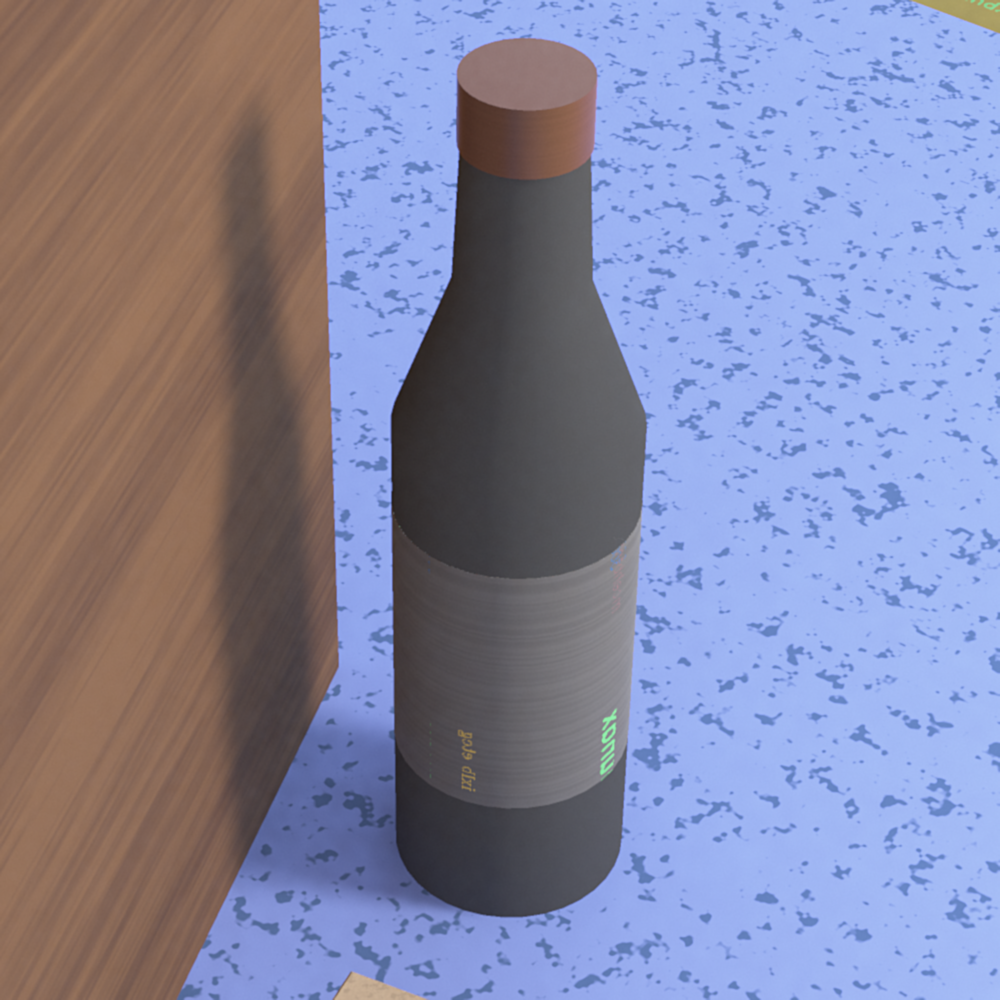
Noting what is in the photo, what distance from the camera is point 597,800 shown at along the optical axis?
698 millimetres

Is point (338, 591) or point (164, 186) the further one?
point (338, 591)

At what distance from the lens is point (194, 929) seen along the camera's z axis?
69.3cm

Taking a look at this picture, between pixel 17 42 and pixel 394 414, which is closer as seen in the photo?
pixel 17 42

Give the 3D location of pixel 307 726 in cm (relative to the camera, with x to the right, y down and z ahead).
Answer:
(-5.3, 6.2, 76.2)

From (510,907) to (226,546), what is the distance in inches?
4.95

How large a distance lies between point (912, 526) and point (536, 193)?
0.28 m

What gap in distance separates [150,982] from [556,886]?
0.356 feet

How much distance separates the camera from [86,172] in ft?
1.73

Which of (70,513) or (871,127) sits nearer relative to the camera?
(70,513)

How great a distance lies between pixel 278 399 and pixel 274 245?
0.145 ft

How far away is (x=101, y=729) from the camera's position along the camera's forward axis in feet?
1.96

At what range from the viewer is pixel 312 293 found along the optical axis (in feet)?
2.26

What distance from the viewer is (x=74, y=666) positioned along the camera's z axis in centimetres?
57.2

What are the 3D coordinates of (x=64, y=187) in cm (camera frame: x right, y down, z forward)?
(-8.1, -5.8, 51.8)

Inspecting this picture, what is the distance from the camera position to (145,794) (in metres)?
0.63

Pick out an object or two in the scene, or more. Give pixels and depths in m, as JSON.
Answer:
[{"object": "bottle", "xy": [516, 515], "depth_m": 0.627}]

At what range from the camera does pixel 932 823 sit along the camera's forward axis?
2.427 ft
